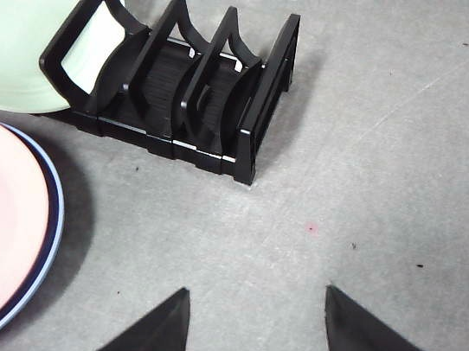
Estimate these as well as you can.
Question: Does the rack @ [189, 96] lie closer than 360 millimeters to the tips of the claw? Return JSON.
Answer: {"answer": true}

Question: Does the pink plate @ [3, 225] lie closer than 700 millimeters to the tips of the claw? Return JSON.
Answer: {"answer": true}

